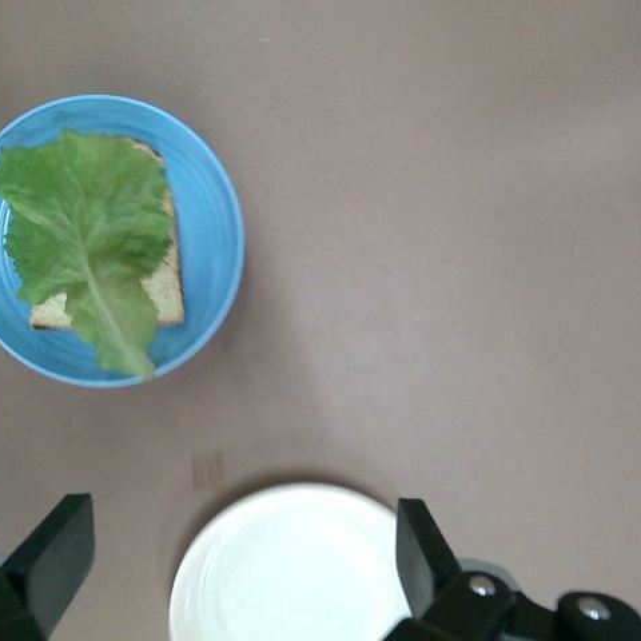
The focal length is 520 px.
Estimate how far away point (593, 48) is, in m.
0.370
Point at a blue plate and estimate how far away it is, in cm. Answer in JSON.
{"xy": [211, 227], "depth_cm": 36.3}
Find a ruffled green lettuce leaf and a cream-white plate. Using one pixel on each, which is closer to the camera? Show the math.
Ruffled green lettuce leaf: at (90, 227), depth: about 34.1 cm
Cream-white plate: at (294, 574), depth: about 38.6 cm
Comparison: 34.1 < 38.6
Closer to the camera: ruffled green lettuce leaf
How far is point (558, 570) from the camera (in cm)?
39.5
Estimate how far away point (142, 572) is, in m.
0.392
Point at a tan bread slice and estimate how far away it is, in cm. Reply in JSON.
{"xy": [170, 287], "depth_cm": 36.1}
